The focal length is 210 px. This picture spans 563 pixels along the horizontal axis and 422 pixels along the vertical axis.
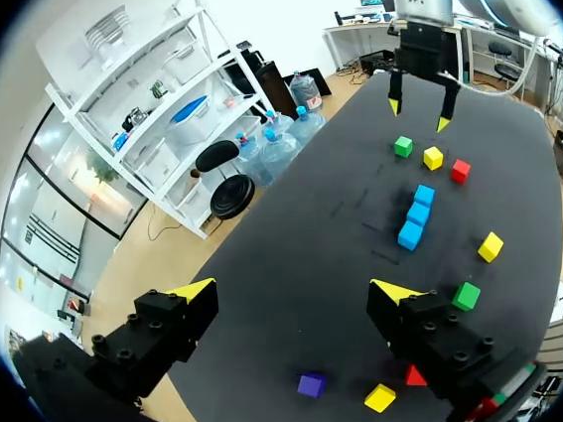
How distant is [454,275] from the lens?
223 millimetres

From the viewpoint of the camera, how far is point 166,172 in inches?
49.95

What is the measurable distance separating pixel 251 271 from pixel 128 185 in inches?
126.55

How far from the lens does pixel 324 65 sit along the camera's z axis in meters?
2.21

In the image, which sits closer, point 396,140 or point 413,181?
point 413,181

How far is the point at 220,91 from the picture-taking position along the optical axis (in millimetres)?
1642

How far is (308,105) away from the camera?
192.1 cm

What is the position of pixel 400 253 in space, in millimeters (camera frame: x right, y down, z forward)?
(187, 69, 287)

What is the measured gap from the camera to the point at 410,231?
0.885 ft

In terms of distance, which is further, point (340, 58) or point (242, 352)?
point (340, 58)

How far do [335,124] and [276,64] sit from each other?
1930 millimetres

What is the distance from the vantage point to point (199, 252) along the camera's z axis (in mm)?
1622

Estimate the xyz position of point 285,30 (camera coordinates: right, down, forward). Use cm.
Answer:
(1.3, -201.7, 168.8)

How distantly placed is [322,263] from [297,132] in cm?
114.3

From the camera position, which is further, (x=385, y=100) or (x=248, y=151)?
(x=248, y=151)

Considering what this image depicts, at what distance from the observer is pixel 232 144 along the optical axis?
3.785 ft

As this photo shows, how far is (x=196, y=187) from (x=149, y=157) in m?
0.42

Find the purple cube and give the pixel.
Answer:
[311,385]
